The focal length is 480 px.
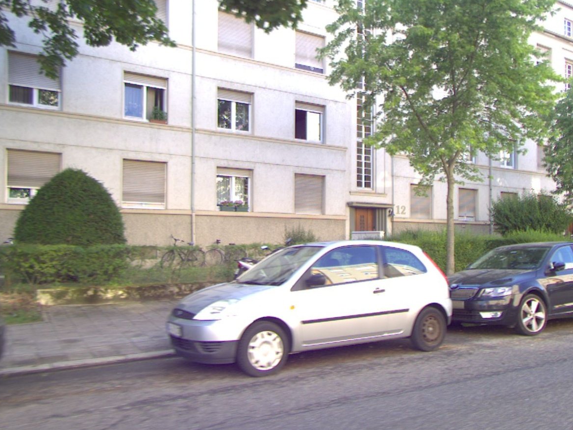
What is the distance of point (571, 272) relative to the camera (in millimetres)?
8291

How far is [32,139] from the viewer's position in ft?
51.2

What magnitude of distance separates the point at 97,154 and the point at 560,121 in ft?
65.0

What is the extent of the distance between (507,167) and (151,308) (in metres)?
24.6

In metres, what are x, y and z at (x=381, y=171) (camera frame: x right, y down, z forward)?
(4.62, -2.03, 23.61)

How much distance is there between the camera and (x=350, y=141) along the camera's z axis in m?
22.7

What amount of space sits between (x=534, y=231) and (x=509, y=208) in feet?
16.2

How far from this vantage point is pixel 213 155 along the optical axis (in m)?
18.9

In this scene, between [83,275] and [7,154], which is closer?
[83,275]

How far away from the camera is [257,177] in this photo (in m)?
19.8

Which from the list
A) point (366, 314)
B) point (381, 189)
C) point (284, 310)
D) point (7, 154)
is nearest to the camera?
point (284, 310)

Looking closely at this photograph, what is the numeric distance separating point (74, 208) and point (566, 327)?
34.3 feet

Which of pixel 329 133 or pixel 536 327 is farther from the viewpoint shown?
pixel 329 133

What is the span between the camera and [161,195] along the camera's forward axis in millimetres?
17901

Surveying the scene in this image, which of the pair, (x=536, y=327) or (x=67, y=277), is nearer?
(x=536, y=327)

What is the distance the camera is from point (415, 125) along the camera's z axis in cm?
1516

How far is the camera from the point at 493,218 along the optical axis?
2258 centimetres

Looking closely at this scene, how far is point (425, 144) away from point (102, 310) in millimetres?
11010

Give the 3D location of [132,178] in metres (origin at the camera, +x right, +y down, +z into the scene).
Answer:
(-5.55, -1.26, 17.40)

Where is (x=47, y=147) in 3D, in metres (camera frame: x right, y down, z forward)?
(-7.83, -2.12, 15.83)

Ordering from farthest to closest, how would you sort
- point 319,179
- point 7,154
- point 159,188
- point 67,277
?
point 319,179 → point 159,188 → point 7,154 → point 67,277

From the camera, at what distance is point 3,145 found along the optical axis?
15197 millimetres

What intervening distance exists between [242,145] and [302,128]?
637 centimetres
